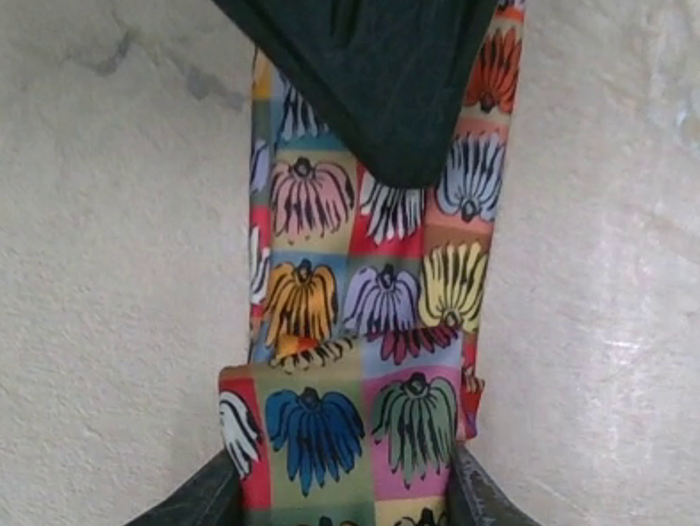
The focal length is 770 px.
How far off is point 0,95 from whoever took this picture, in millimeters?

174 millimeters

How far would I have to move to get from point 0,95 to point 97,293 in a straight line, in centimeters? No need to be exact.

5 centimeters

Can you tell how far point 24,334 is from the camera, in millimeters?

163 millimeters

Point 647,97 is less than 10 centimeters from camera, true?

no

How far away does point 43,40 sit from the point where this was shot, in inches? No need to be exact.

7 inches

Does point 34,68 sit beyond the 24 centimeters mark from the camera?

no

